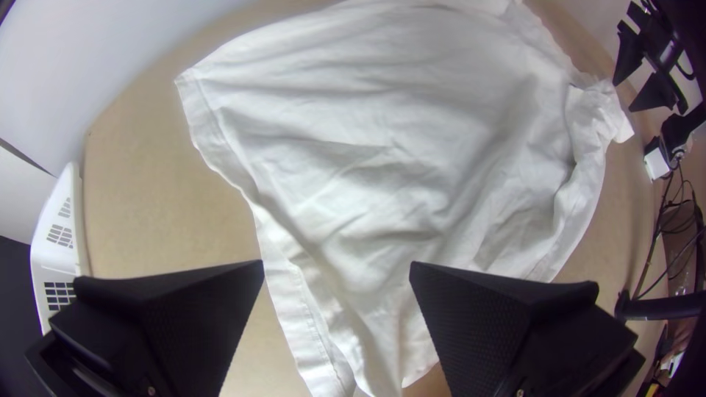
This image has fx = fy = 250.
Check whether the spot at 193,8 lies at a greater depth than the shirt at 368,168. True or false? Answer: true
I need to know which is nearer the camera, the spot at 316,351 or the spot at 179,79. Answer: the spot at 316,351
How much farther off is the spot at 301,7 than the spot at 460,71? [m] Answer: 0.065 metres
